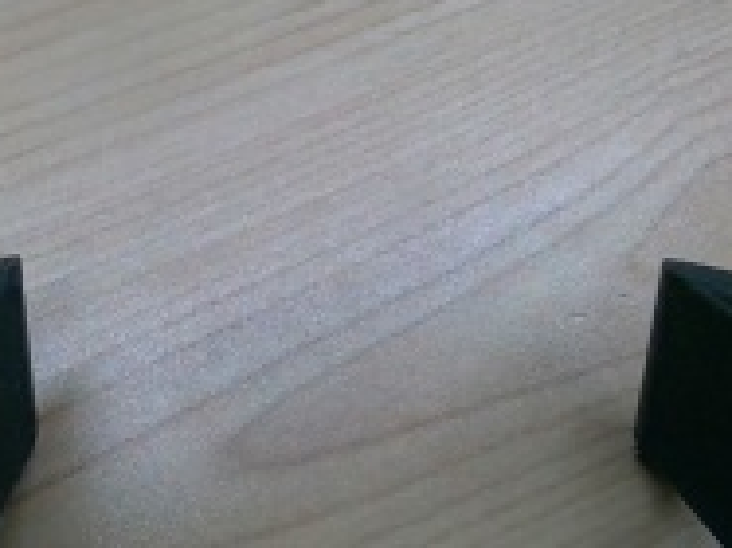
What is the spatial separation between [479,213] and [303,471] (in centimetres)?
4.5

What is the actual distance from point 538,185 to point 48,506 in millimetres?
80

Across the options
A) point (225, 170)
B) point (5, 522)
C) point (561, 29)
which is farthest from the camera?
point (561, 29)

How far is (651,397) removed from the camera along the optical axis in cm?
9.9

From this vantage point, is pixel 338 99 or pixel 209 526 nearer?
pixel 209 526

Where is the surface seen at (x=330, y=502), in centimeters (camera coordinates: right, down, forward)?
(-0.5, 2.7, 10.3)

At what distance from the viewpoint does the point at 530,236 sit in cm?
12.4

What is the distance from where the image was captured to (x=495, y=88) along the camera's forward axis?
5.34 inches

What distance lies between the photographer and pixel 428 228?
0.122m

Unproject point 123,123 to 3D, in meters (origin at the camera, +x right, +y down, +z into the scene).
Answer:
(-0.037, -0.023, 0.124)

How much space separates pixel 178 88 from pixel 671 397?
3.22 inches

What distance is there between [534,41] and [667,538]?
7.8 cm

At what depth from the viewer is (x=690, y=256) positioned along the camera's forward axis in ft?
0.411

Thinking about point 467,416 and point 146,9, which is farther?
point 146,9

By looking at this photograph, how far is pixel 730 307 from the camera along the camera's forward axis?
0.083 m

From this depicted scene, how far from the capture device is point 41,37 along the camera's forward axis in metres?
0.130

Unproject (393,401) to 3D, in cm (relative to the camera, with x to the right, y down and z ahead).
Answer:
(0.3, 1.6, 11.0)

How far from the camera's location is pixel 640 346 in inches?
4.65

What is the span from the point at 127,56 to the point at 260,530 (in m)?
0.076

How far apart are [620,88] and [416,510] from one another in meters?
0.075

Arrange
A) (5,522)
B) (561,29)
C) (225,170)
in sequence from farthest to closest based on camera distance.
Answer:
(561,29), (225,170), (5,522)

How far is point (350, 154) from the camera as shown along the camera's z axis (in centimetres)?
12.6

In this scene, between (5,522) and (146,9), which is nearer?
(5,522)
